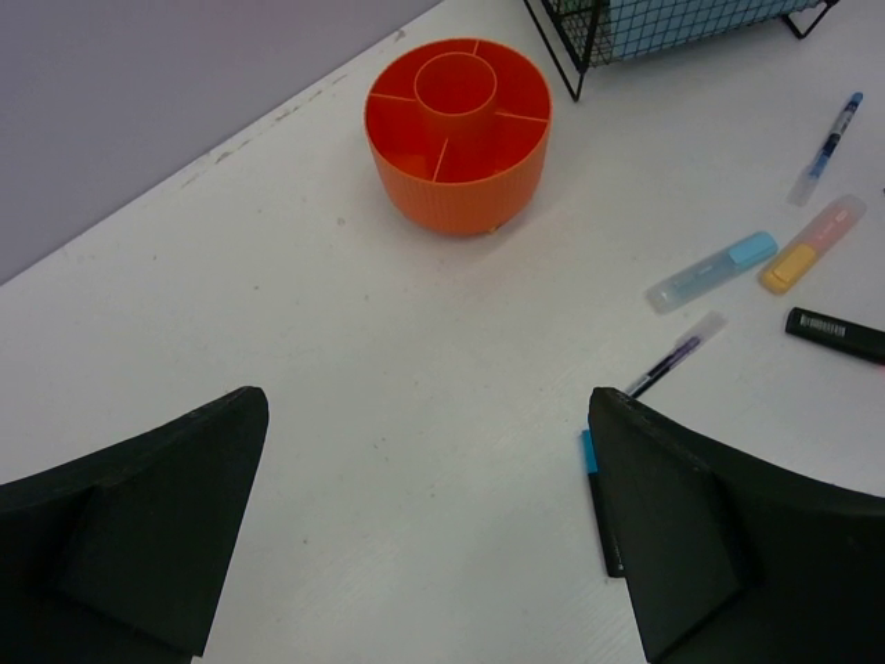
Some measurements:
is the blue cap at pixel (754, 249) on the left or right of the robot's hand in this shot?
Right.
Express, in the camera's frame, the shift needed to bring the purple pen at pixel (714, 321) to the location of the blue cap at pixel (754, 249): left/right, up/down, forward/back. (Unit: meters)
Right by 0.036 m, up by 0.060 m, forward by 0.004 m.
